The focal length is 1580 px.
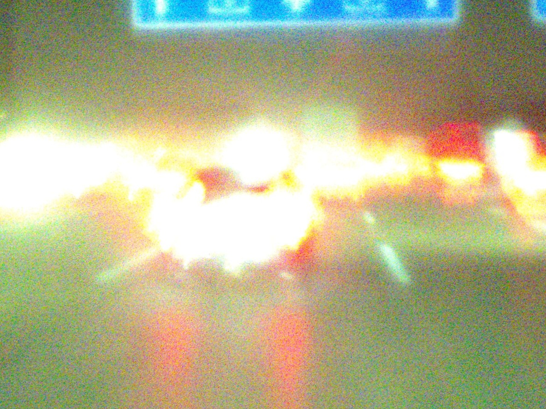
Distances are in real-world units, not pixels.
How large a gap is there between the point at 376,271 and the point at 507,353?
31.7 m

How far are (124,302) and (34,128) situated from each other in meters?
28.6

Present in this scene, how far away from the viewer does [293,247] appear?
16.2m

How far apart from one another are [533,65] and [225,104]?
863cm

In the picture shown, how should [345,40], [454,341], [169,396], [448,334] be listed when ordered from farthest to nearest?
[345,40]
[448,334]
[454,341]
[169,396]

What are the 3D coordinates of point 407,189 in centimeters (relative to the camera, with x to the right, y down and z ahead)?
(374, -40, 4389)

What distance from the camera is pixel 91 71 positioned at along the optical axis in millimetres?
43926

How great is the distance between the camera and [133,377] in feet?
36.2

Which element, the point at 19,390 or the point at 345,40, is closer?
the point at 19,390

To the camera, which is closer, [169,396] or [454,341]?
[169,396]

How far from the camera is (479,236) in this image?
4396cm

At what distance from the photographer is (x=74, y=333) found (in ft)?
44.4

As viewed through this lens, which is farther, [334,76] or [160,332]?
[334,76]

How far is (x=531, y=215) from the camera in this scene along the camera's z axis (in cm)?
4393

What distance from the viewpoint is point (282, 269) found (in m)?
16.2

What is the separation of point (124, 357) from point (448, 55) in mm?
32518

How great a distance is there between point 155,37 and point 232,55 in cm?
218

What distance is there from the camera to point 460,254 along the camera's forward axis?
4384 centimetres

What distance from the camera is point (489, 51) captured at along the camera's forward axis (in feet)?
143

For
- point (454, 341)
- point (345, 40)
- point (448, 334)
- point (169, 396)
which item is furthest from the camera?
point (345, 40)

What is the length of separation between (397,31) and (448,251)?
624cm

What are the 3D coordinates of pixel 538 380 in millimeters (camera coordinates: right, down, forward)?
(1838, 1212, 10886)

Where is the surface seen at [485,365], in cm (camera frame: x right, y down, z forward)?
(157, 119, 1162)
